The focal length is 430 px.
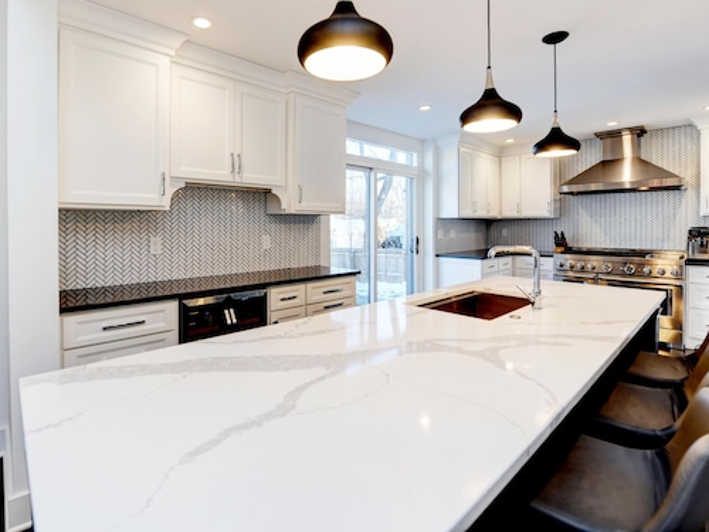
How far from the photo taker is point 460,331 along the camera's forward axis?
67.2 inches

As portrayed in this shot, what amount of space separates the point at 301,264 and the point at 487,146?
3.31 metres

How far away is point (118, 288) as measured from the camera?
8.23ft

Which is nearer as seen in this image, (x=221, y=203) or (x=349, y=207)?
(x=221, y=203)

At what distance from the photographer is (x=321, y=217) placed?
13.2 ft

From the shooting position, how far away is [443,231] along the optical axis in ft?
18.9

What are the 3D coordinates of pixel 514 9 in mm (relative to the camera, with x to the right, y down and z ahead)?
(840, -1368, 2366)

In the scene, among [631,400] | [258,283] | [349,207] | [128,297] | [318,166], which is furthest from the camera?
[349,207]

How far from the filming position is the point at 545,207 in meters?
5.82

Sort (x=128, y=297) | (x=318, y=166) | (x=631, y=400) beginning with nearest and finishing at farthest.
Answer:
(x=631, y=400)
(x=128, y=297)
(x=318, y=166)

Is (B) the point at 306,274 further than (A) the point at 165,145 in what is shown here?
Yes

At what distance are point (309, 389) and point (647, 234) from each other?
567cm

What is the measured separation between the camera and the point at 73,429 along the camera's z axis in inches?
32.0

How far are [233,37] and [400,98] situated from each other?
1674 millimetres

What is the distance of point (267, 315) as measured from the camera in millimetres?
2870

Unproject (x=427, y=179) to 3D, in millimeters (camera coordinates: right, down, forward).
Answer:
(907, -1097, 5526)

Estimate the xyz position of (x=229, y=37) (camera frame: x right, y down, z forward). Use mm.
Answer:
(-780, -1413, 2580)

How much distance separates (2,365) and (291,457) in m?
2.32

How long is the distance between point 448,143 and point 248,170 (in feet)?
10.3

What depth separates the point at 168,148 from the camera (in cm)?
252

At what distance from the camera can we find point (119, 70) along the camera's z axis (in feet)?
7.46

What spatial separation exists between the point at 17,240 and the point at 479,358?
1955 millimetres

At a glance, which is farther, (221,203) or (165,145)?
(221,203)
